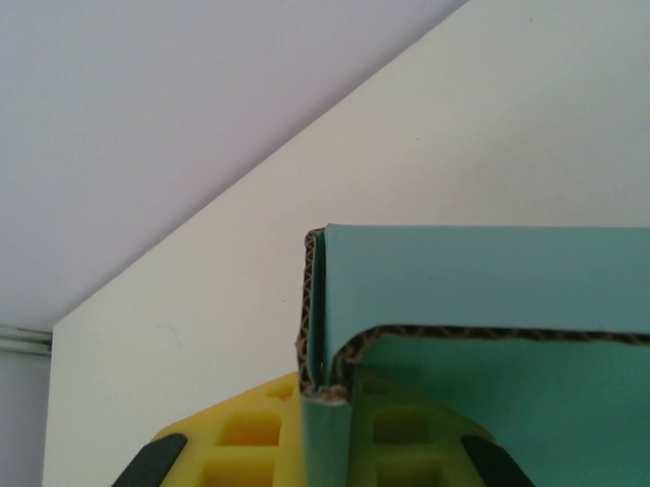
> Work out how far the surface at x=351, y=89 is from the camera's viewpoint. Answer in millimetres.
438 mm
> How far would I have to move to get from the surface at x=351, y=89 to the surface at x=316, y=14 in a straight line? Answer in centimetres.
9.5 cm
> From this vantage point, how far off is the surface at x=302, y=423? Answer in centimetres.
6.5 cm
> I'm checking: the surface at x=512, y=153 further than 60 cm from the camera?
no
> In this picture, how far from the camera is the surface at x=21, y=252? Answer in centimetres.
47.8 cm
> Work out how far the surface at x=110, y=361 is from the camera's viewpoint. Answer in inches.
19.6 in
